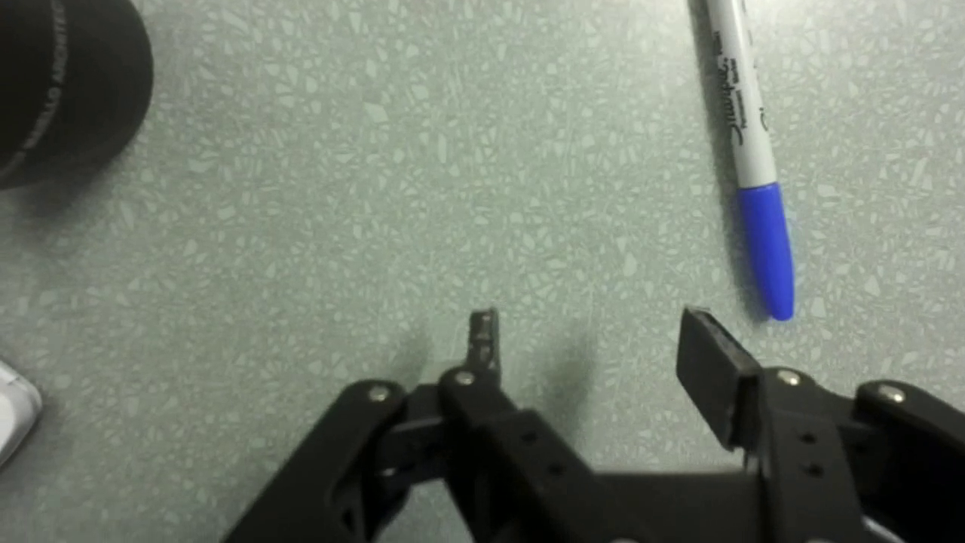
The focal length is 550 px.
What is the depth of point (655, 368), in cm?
21.1
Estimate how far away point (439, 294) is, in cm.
20.2
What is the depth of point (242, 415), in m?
0.208
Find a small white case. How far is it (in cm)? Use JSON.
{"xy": [21, 404], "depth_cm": 19.6}
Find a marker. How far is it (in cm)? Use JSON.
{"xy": [762, 208], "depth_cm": 19.3}
